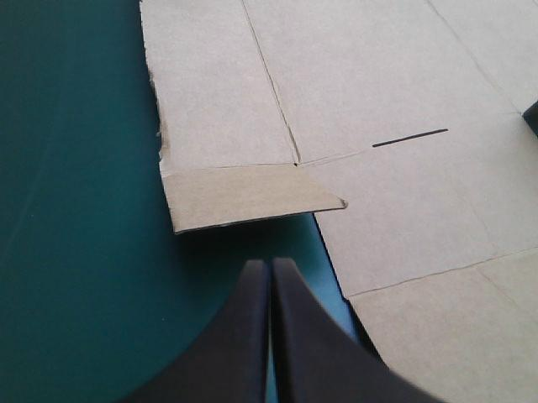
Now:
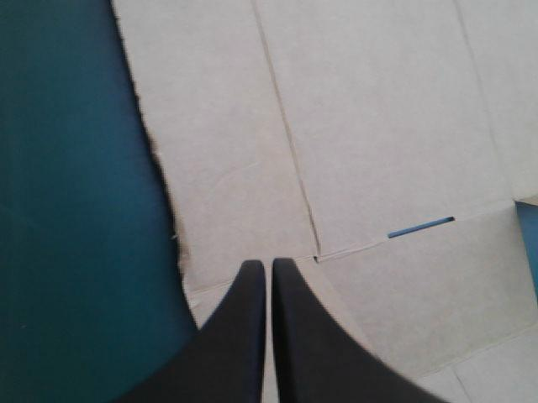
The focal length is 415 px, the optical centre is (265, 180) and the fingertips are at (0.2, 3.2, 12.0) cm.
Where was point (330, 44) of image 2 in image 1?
[308, 27]
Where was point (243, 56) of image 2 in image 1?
[233, 34]
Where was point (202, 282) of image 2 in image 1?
[177, 165]
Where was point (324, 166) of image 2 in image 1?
[304, 99]
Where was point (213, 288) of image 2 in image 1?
[187, 170]
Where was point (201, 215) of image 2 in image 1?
[183, 120]
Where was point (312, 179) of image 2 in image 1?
[291, 108]
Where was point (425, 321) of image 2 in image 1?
[429, 219]
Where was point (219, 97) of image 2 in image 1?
[210, 53]
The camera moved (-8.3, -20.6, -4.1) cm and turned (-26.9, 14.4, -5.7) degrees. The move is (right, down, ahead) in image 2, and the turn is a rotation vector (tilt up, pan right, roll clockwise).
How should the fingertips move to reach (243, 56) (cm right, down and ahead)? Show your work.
In image 1: (233, 34)
Lens distortion: small
With the camera's turn undone = (233, 34) rotated by (26.9, -14.4, 5.7) degrees = (122, -287)
Disparity in y = -287 - 56 = -343 px
Pixels from centre = -287 - 180 = -467 px
Depth = (focal length · move down - pixels from centre · move ahead) / disparity = (415 · (-20.6) - (-467) · (-4.1)) / (-343) = (-8549 - 1914.7) / (-343) = -10463.7 / (-343) = 30.5 cm
Right of the camera = (x - centre x) · depth / focal length = (243 - 265) · 30.5 / 415 = -1.6 cm
Down from the camera = (y - centre y) · depth / focal length = (56 - 180) · 30.5 / 415 = -9.1 cm
Offset = (right, down, depth) - fingertips = (-1.6, -9.1, 30.5) - (0.2, 3.2, 12.0) = (-1.8, -12.3, 18.5) cm
Between the fingers? no
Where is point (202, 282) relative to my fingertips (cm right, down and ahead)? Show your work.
In image 1: (177, 165)
Lens distortion: small
With the camera's turn undone = (177, 165) rotated by (26.9, -14.4, 5.7) degrees = (47, -82)
Disparity in y = -82 - 282 = -364 px
Pixels from centre = -82 - 180 = -262 px
Depth = (focal length · move down - pixels from centre · move ahead) / disparity = (415 · (-20.6) - (-262) · (-4.1)) / (-364) = (-8549 - 1074.2) / (-364) = -9623.2 / (-364) = 26.4 cm
Right of the camera = (x - centre x) · depth / focal length = (202 - 265) · 26.4 / 415 = -4.0 cm
Down from the camera = (y - centre y) · depth / focal length = (282 - 180) · 26.4 / 415 = 6.5 cm
Offset = (right, down, depth) - fingertips = (-4.0, 6.5, 26.4) - (0.2, 3.2, 12.0) = (-4.2, 3.3, 14.4) cm
Between the fingers? no
